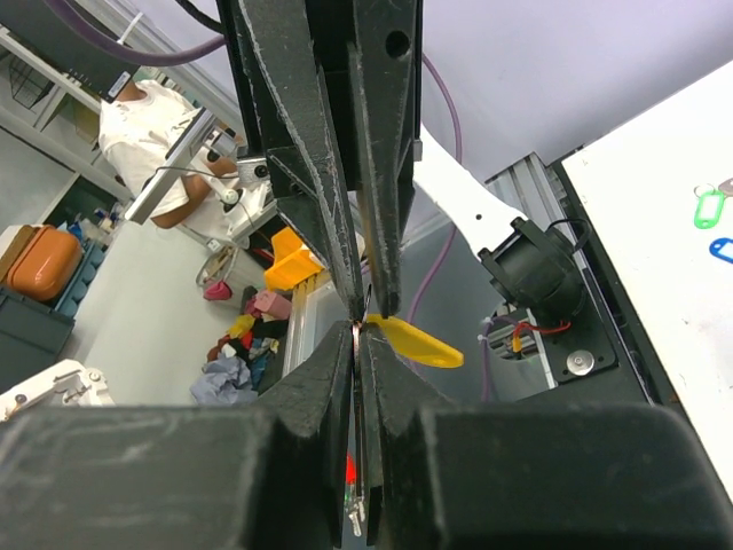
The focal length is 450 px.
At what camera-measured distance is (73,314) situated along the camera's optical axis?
2.104m

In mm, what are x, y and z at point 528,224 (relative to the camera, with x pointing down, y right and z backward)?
(-51, 169, -462)

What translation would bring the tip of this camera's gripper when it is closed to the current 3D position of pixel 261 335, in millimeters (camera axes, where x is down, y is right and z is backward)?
(333, -580, -2421)

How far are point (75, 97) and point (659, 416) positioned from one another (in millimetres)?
2868

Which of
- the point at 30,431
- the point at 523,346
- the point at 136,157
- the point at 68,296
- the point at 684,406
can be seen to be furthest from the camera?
the point at 68,296

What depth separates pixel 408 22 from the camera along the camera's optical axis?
137mm

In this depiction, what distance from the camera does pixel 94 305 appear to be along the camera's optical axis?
7.212ft

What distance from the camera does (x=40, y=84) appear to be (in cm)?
230.6

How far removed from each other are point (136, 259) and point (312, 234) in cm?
264.1

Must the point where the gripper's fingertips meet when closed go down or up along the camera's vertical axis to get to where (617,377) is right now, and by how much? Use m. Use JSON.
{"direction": "down", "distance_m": 0.091}

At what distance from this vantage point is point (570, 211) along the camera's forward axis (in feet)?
2.050

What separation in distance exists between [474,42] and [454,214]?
272 mm

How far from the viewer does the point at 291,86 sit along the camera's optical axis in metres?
0.136

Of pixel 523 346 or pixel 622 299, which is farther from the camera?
pixel 523 346

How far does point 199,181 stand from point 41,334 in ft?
3.666

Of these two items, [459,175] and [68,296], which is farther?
[68,296]

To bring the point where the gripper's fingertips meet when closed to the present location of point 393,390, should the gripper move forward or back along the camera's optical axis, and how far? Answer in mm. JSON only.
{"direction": "back", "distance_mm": 62}

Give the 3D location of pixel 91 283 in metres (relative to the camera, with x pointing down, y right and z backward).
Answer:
(0.051, -1.374, -2.251)

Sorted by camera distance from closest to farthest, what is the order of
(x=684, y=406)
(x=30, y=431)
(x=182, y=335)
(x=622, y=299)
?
(x=30, y=431) < (x=684, y=406) < (x=622, y=299) < (x=182, y=335)

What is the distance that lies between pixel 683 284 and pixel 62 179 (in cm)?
313.0

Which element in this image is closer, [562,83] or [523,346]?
[523,346]

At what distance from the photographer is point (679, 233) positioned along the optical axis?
0.503 meters

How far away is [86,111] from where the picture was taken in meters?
2.460

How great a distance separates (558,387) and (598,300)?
0.114 meters

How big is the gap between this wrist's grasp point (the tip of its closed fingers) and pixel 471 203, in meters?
0.369

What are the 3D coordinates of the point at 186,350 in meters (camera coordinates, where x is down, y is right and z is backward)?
(0.418, -0.971, -2.453)

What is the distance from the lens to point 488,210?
47.9 centimetres
